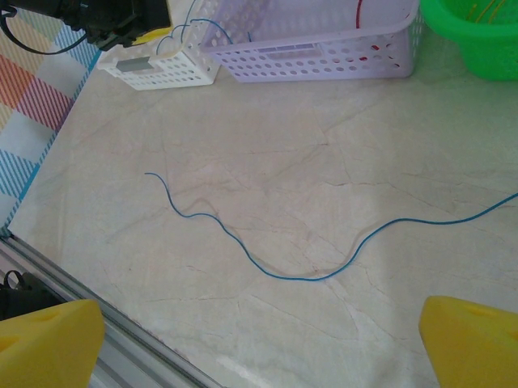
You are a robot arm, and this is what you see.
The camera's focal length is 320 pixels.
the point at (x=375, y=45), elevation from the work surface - 0.061 m
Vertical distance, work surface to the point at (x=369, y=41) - 0.068 m
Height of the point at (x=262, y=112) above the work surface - 0.000 m
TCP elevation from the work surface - 0.221 m
